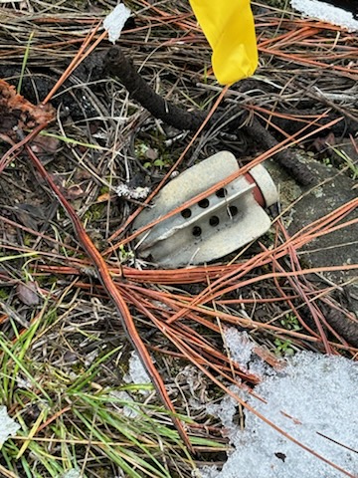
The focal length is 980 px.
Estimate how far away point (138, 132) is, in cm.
68.8
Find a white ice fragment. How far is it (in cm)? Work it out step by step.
Pixel: (136, 371)
Edge pixels: (132, 352), (143, 390)
Apparent span = sqrt((143 - 132)^2 + (390 - 352)^2) = 40 px
True span: about 2.5 cm
Distance = focal length * true span / apparent span = 980 * 2.5 / 40 = 61.2 cm
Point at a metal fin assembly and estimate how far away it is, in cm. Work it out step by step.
Pixel: (207, 214)
Edge pixels: (137, 251), (271, 179)
Apparent span = sqrt((271 - 137)^2 + (251 - 179)^2) = 152 px
True span: about 10.2 cm
Distance = focal length * true span / apparent span = 980 * 10.2 / 152 = 65.8 cm
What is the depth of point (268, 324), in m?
0.629
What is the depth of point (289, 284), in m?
0.644
